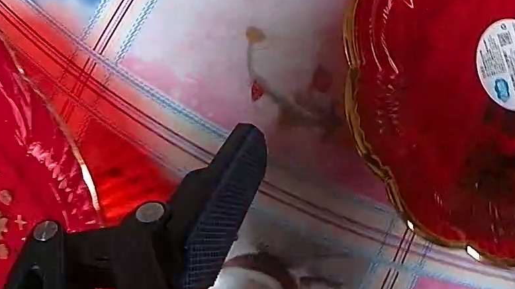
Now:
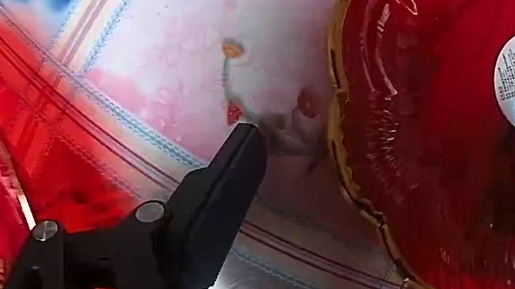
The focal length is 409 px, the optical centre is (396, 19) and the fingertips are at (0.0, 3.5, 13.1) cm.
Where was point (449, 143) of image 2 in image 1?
[441, 114]
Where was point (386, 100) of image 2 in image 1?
[391, 77]
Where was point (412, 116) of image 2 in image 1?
[411, 91]
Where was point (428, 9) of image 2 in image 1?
[422, 2]
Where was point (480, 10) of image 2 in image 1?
[465, 2]
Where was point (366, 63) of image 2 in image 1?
[374, 47]
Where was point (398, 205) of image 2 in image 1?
[402, 164]
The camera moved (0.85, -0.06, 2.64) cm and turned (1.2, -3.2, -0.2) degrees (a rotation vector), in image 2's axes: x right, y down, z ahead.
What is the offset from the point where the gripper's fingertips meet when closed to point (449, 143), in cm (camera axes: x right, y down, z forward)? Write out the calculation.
Match in image 1: (441, 114)
Lens distortion: too large to triangulate
Depth ≈ 13.4 cm
Right of the camera ≈ 1.8 cm
Down from the camera ≈ 4.3 cm
From the fingertips = (right, down, depth) − fingertips = (1.8, 4.3, 13.4) − (0.0, 3.5, 13.1) = (1.8, 0.8, 0.3) cm
Between the fingers? yes
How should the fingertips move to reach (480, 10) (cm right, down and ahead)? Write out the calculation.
Match in image 1: (465, 2)
Lens distortion: small
Without the rotation = (465, 2) rotated by (-1.2, 3.2, 0.2) degrees = (489, 11)
Disparity in x = 489 − 480 = 9 px, too small to triangulate
Depth ≈ 15.0 cm
Right of the camera = (x − centre x) × depth / focal length = (480 − 396) × 15.0 / 409 = 3.1 cm
Down from the camera = (y − centre y) × depth / focal length = (10 − 19) × 15.0 / 409 = -0.3 cm
From the fingertips = (right, down, depth) − fingertips = (3.1, -0.3, 15.0) − (0.0, 3.5, 13.1) = (3.1, -3.8, 1.9) cm
Between the fingers? no
